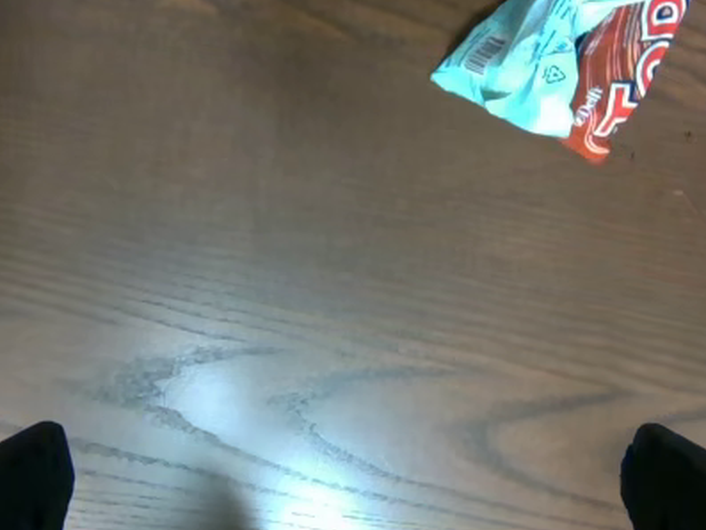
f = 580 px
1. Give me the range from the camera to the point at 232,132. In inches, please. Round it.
13
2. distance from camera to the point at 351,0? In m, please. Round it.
0.32
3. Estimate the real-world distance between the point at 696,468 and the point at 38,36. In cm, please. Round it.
35
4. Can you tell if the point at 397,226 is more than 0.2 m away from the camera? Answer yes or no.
yes
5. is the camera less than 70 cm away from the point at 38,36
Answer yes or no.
yes
